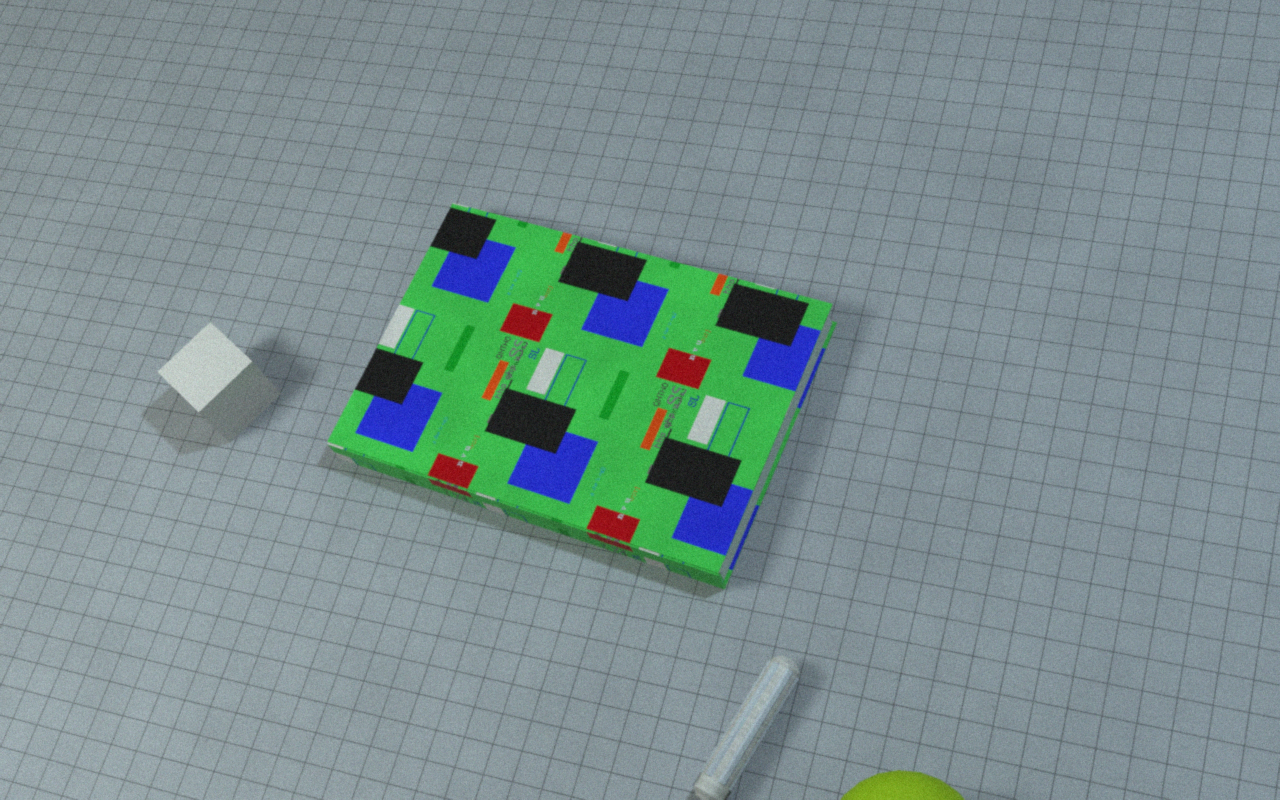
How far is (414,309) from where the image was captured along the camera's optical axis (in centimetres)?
89.8

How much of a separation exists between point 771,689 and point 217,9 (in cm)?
57.2

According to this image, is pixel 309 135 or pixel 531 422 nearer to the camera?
pixel 531 422

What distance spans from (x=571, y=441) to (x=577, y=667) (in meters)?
0.112

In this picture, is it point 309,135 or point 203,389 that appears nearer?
point 203,389

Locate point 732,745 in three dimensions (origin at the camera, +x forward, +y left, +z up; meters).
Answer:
(0.761, -0.041, -0.155)

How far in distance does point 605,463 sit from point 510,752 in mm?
146

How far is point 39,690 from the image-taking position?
0.869 meters

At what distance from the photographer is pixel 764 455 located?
0.815 meters

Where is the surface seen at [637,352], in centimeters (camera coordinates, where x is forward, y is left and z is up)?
(85.6, 0.1, 2.4)

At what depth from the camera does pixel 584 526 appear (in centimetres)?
82.0

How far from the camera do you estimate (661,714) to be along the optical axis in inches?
31.11

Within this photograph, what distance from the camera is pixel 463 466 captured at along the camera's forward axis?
2.786 feet

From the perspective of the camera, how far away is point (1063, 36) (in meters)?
0.909

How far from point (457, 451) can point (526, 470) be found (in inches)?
1.54

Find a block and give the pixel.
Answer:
(220, 382)

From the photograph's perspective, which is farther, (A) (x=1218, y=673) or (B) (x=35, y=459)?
(B) (x=35, y=459)

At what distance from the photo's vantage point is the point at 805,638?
79.1 centimetres
